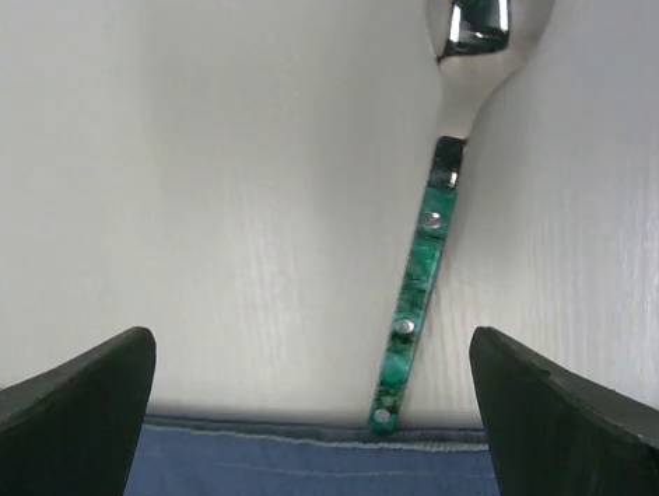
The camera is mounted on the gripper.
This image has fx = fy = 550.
The camera depth at the spot at (512, 84) is 196 millimeters.
The camera depth at the spot at (620, 101) is 186 millimeters.
The camera depth at the spot at (2, 67) is 278 millimeters.
The camera depth at the spot at (241, 273) is 257 millimeters.
The camera depth at the spot at (430, 9) is 199 millimeters.
The camera depth at the spot at (407, 349) is 232 millimeters.
